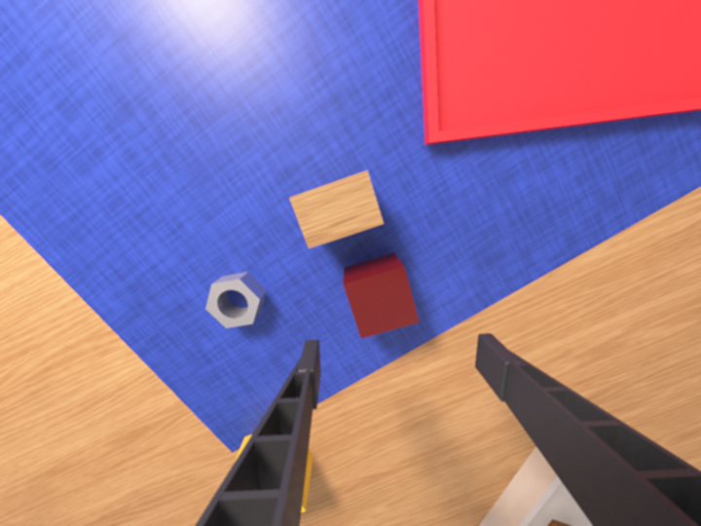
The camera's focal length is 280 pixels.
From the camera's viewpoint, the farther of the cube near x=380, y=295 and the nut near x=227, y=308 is the nut.
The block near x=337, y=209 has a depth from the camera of 0.17 metres.
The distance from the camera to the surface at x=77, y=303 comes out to 0.24 metres.
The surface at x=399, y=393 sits 0.27 metres from the camera.
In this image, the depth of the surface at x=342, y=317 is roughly 0.25 metres.
